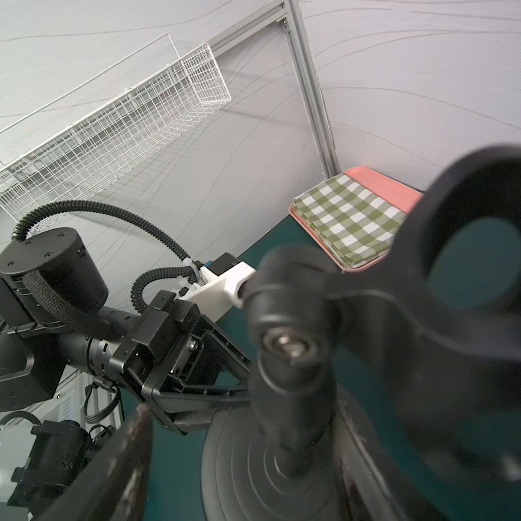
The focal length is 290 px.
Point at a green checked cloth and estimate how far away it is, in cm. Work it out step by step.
Position in the image: (349, 215)
Endpoints: (322, 240), (375, 194)
Apparent size = sqrt((375 - 322)^2 + (240 - 194)^2) = 70 px
Real size: about 15.5 cm
Depth = focal length * real size / apparent size = 290 * 15.5 / 70 = 64.2 cm
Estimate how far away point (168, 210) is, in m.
0.67
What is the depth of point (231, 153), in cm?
68.9
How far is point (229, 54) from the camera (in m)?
0.61
